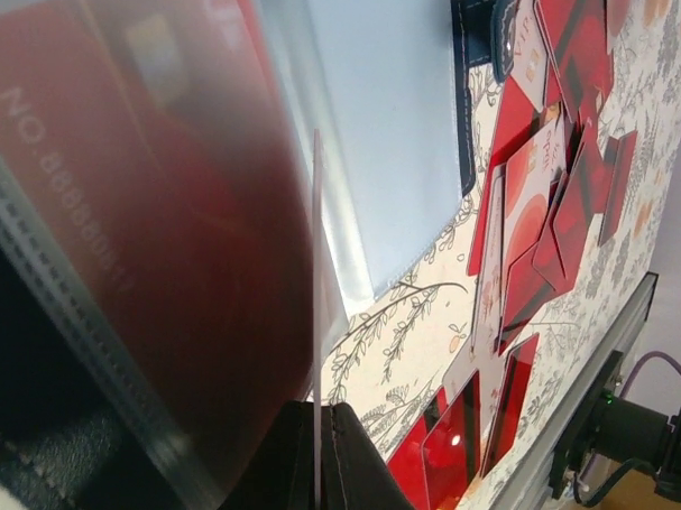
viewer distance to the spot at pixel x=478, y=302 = 22.6 cm
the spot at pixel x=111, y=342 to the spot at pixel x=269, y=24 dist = 6.3 cm
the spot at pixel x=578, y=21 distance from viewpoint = 23.2 cm
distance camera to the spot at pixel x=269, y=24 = 8.8 cm
